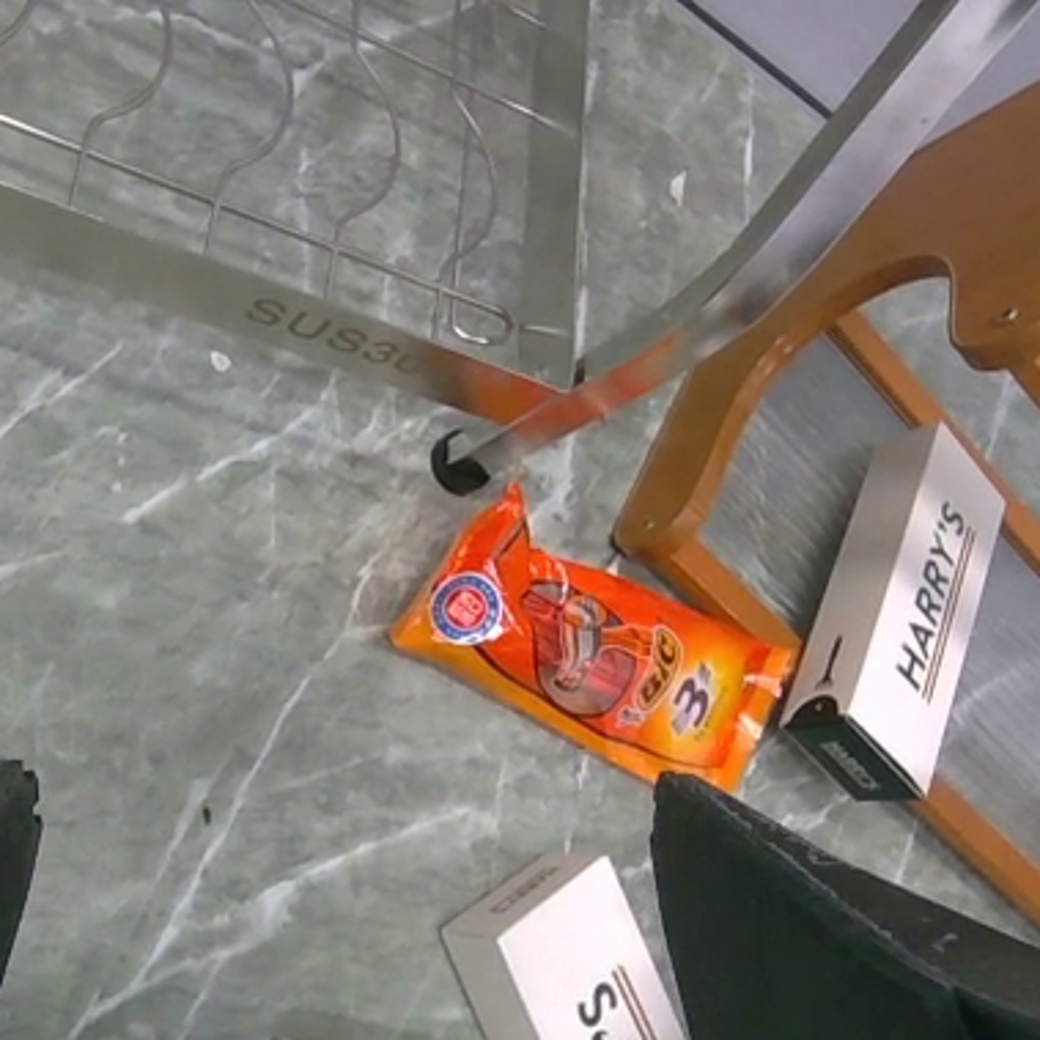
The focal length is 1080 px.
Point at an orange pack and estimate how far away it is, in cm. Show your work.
Pixel: (651, 684)
Opposite edges: (554, 727), (632, 582)
Apparent span = sqrt((632 - 554)^2 + (727 - 582)^2) = 165 px
True span ≈ 6.2 cm
Depth = focal length * true span / apparent span = 1080 * 6.2 / 165 = 40.6 cm
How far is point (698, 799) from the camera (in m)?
0.129
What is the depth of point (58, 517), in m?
0.327
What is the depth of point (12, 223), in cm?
26.8
